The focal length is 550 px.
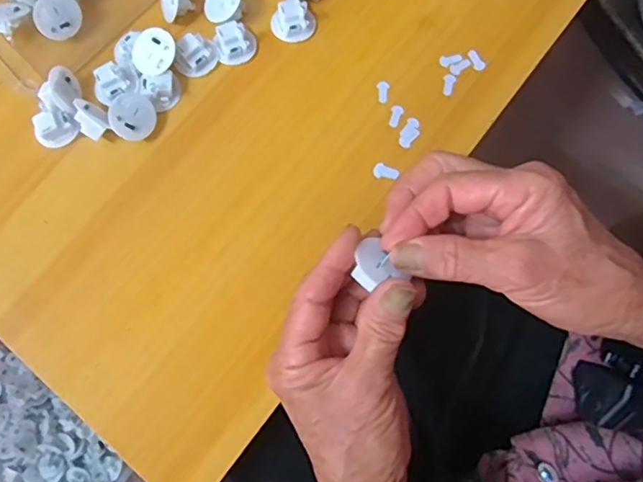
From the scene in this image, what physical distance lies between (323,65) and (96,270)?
0.717ft

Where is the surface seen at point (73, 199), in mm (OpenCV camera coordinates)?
(-173, -29, 365)

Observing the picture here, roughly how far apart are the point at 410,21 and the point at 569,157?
0.651 metres

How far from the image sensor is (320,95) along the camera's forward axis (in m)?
0.398

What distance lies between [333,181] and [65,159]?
7.49 inches

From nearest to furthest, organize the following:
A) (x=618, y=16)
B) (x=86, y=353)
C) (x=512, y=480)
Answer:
(x=86, y=353), (x=512, y=480), (x=618, y=16)

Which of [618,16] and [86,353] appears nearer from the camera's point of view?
[86,353]

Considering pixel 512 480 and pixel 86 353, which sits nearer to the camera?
pixel 86 353

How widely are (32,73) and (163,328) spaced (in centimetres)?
21.4

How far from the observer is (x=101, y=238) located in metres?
0.362

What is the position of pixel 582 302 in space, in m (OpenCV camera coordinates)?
(0.120, 0.027, 0.279)

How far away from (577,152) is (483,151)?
0.523 ft

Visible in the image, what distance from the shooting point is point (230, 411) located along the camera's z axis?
0.352 m

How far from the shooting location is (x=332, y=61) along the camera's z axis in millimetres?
404

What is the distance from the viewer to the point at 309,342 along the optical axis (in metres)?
0.303

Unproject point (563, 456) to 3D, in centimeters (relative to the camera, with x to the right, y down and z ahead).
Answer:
(15.0, 13.4, 38.3)

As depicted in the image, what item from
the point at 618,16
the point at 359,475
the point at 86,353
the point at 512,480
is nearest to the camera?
the point at 359,475

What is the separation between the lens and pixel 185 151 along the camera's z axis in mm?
374

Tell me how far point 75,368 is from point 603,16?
3.338 feet

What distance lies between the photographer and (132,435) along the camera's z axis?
1.104ft

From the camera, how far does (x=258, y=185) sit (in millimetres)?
373

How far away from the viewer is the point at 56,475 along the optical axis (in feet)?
2.372
